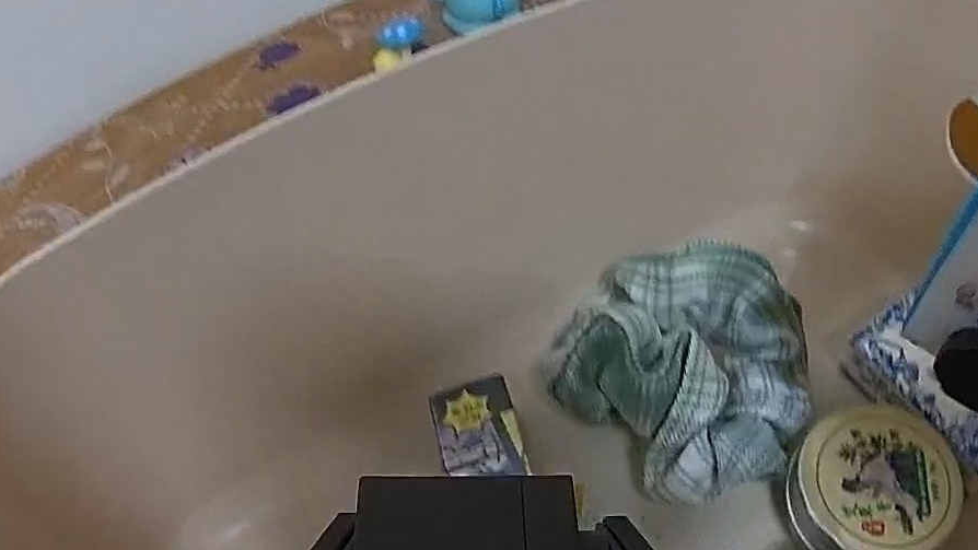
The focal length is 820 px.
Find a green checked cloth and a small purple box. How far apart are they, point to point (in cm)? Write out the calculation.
Green checked cloth: at (690, 369), depth ≈ 21.6 cm
Small purple box: at (479, 429), depth ≈ 23.3 cm
Offset in the image plane ≈ 6.0 cm
Depth offset = 23.3 - 21.6 = 1.7 cm
Distance = √(offset in the image plane² + depth offset²) = √(6.0² + 1.7²) = 6.2 cm
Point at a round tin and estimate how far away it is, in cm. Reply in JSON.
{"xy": [876, 489], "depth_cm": 21.0}
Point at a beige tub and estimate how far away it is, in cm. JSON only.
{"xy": [72, 281], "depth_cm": 17.0}
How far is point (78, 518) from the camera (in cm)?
19.2
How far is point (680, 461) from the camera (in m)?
0.217
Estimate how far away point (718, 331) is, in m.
0.232
